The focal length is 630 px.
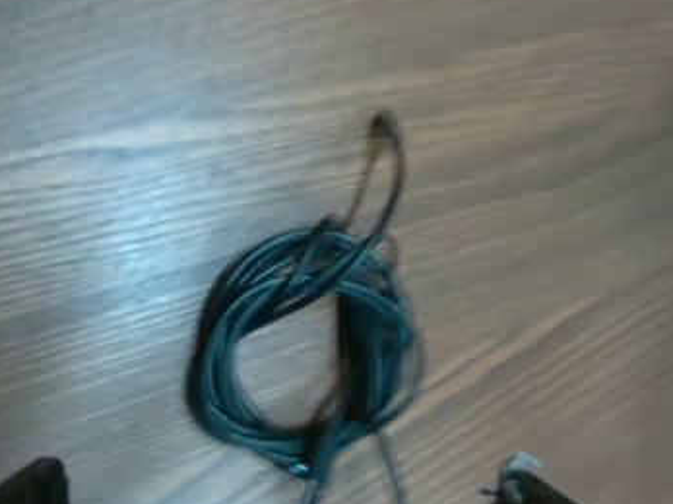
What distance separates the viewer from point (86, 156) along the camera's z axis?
289mm

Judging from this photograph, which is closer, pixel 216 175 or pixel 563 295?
pixel 216 175

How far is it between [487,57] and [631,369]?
22.0 cm

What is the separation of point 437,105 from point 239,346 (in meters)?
0.179

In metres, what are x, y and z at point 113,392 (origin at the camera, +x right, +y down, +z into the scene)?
(-0.105, 0.066, 0.285)

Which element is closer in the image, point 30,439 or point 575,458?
point 30,439

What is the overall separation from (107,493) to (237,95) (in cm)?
20.4

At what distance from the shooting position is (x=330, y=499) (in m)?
0.326

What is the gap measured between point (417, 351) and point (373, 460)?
6.4 cm

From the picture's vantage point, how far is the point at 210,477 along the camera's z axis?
0.301 metres

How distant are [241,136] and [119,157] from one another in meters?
0.062

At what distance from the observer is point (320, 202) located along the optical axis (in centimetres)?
33.7

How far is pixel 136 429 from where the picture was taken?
0.947 feet

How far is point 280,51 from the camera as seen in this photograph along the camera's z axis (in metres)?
0.334

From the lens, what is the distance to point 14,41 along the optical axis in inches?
11.04

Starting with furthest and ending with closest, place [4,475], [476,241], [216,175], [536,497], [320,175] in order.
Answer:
1. [476,241]
2. [320,175]
3. [216,175]
4. [4,475]
5. [536,497]

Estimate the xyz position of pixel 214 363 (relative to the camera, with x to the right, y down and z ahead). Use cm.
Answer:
(-5.9, 5.3, 29.5)

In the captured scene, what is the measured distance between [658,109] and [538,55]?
0.104m

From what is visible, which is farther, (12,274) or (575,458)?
(575,458)

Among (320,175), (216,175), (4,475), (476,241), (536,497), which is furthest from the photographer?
(476,241)

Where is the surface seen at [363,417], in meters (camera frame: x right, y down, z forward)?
(0.013, 0.085, 0.322)

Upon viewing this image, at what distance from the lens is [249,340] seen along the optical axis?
1.033 ft

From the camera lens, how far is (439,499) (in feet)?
1.157
